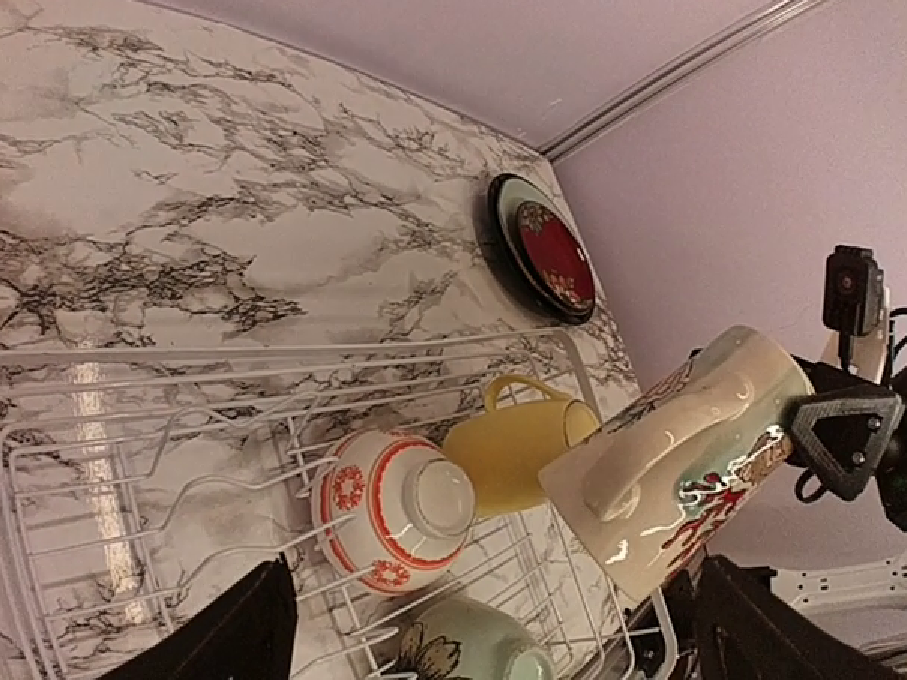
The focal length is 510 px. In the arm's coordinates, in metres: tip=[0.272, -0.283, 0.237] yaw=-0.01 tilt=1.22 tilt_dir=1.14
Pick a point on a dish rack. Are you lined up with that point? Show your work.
Dish rack: at (159, 470)
Going straight down, the gripper lands at: (184, 587)
Error right in the picture ≈ -0.028 m
Error up in the picture ≈ 0.062 m
Picture right, in the arm's axes = (cos(yaw), sin(yaw)) = (cos(-0.01), sin(-0.01)) = (1.000, -0.010)
Picture up, in the arm's axes = (-sin(yaw), cos(yaw)) = (0.010, 1.000)
Move = error right * picture right + error up * picture up = -0.028 * (1.000, -0.010) + 0.062 * (0.010, 1.000) = (-0.027, 0.062) m
Target = tip + move = (0.272, -0.283) + (-0.027, 0.062) = (0.245, -0.221) m
Length of the move = sqrt((-0.027)^2 + 0.062^2) = 0.068 m
Lined up (within 0.02 m)? 0.068 >= 0.02, so no
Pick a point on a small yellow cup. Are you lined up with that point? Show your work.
Small yellow cup: at (503, 446)
Going straight down, the gripper lands at: (184, 587)
Error right in the picture ≈ 0.163 m
Error up in the picture ≈ 0.115 m
Picture right, in the arm's axes = (cos(yaw), sin(yaw)) = (cos(-0.01), sin(-0.01)) = (1.000, -0.010)
Picture up, in the arm's axes = (-sin(yaw), cos(yaw)) = (0.010, 1.000)
Move = error right * picture right + error up * picture up = 0.163 * (1.000, -0.010) + 0.115 * (0.010, 1.000) = (0.164, 0.113) m
Target = tip + move = (0.272, -0.283) + (0.164, 0.113) = (0.436, -0.170) m
Length of the move = sqrt(0.164^2 + 0.113^2) = 0.199 m
Lined up (within 0.02 m)? 0.199 >= 0.02, so no
